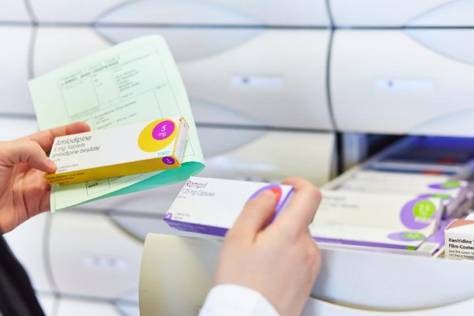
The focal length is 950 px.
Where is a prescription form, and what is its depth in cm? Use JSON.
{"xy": [114, 105], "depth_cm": 90.4}
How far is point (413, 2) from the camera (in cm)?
100.9
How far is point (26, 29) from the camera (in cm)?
121.3
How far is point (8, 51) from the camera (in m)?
1.219
